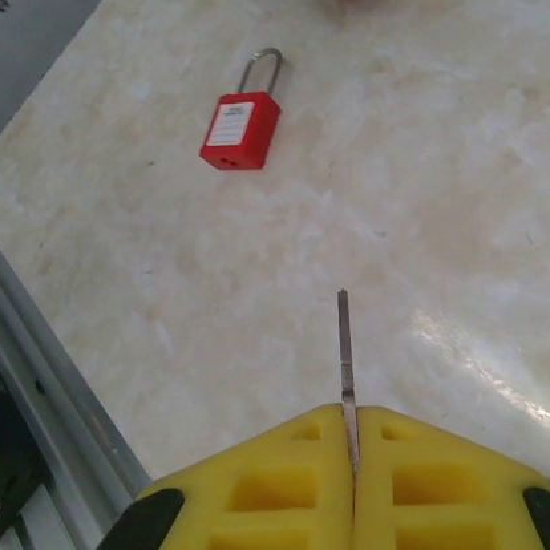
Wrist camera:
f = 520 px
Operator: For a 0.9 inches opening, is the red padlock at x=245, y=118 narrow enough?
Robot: No.
